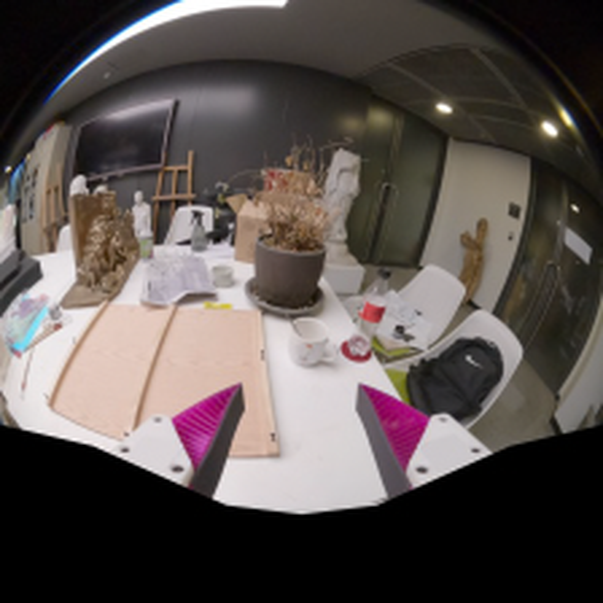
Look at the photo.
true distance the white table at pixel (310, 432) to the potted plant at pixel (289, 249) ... 50 cm
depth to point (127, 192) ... 191 cm
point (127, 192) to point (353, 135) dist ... 282 cm
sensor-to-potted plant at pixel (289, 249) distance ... 69 cm
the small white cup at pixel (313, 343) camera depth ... 50 cm
